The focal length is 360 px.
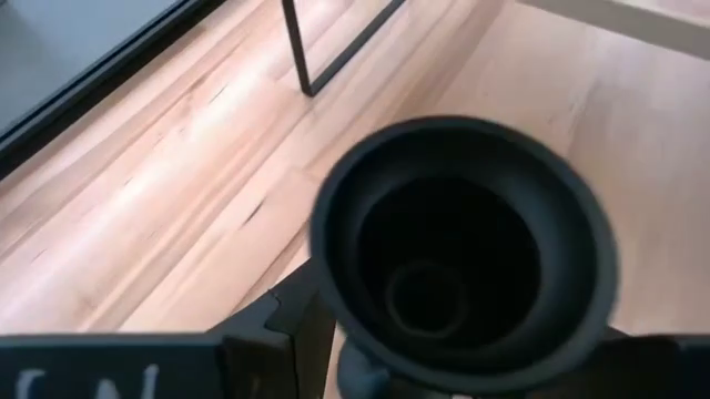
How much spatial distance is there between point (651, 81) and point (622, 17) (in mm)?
227

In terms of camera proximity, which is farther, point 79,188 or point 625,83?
point 625,83

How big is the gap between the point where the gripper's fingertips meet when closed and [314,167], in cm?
18.7

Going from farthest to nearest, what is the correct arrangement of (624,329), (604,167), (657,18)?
(604,167), (624,329), (657,18)

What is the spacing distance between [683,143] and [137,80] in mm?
481

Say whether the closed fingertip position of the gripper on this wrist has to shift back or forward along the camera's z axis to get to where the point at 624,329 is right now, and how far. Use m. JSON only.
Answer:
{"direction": "forward", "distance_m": 0.111}

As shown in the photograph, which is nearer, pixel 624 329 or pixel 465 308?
pixel 465 308

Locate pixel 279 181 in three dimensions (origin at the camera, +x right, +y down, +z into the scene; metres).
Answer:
(-0.062, -0.017, 0.281)

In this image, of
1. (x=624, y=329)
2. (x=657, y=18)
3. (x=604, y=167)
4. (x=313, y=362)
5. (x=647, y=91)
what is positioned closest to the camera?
(x=313, y=362)

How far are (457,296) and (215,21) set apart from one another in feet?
1.322

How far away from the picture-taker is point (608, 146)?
11.17 inches

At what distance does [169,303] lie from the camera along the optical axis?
0.238 metres

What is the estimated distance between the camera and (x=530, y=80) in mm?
321

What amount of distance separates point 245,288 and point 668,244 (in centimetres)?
29.1

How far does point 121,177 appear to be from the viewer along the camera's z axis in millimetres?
289

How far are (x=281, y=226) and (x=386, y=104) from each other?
14.1cm

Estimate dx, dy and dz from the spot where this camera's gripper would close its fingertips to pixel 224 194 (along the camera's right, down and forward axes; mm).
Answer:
(-113, -25, 168)

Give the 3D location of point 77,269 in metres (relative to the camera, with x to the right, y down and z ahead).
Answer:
(-0.199, 0.048, 0.252)

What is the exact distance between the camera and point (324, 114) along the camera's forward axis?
31.1cm

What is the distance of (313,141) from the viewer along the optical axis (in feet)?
0.977

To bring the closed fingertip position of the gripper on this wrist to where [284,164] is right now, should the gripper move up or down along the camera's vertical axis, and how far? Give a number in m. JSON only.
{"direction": "up", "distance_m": 0.050}

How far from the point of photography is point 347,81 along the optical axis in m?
0.329

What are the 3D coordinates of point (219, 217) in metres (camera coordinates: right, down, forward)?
(-0.104, 0.011, 0.268)

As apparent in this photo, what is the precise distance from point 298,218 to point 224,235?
55mm

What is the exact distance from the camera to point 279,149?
0.970 ft

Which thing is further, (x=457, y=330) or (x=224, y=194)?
(x=224, y=194)

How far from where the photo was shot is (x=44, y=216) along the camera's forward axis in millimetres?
274
